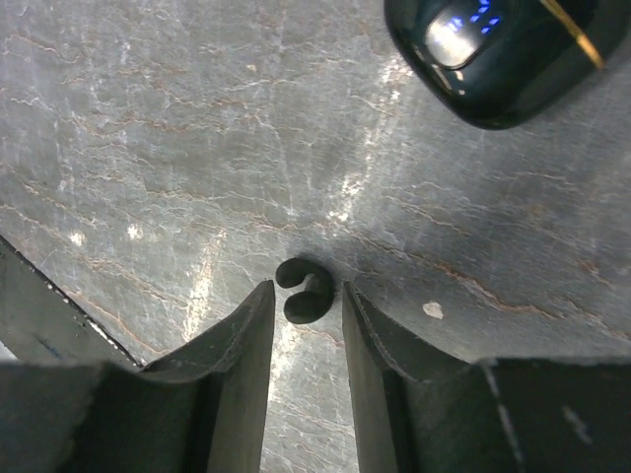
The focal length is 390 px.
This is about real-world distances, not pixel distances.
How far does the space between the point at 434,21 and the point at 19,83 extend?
245 millimetres

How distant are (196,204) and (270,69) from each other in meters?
0.072

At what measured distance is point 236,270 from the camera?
0.180 metres

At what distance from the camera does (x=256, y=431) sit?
10.2cm

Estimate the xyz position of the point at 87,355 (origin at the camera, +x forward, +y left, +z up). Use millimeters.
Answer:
(279, 165, -86)

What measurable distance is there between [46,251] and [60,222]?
37 mm

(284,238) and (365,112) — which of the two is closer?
(365,112)

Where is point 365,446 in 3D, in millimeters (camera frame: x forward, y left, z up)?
(93, -13, -51)

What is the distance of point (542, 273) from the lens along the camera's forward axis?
11.7cm

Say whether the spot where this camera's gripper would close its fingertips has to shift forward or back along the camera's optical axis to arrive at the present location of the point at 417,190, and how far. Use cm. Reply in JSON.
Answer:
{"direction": "back", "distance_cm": 2.1}

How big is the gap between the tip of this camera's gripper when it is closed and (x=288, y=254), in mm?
21

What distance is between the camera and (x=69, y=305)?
0.893ft

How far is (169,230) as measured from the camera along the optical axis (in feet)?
0.643

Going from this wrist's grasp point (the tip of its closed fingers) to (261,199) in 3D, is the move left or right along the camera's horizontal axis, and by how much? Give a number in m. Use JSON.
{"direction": "left", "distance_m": 0.020}

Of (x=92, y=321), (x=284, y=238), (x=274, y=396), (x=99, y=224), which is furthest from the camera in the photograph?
(x=92, y=321)

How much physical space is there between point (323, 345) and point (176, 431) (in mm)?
120

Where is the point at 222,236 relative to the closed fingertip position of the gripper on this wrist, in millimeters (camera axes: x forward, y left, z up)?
(29, 40, 21)

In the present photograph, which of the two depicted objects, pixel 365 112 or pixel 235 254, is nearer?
pixel 365 112

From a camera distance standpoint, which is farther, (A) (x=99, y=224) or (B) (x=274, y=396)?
(A) (x=99, y=224)

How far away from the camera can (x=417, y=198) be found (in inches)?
5.08

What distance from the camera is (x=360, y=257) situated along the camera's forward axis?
0.146 metres

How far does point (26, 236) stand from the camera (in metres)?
0.277

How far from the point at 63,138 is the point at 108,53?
0.220ft

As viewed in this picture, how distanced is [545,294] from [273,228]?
101 millimetres

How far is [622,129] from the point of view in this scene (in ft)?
0.321

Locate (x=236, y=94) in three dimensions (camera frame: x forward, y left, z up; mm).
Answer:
(153, 31, 57)

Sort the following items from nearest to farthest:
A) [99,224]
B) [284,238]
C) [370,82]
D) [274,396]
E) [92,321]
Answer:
[370,82] → [284,238] → [274,396] → [99,224] → [92,321]
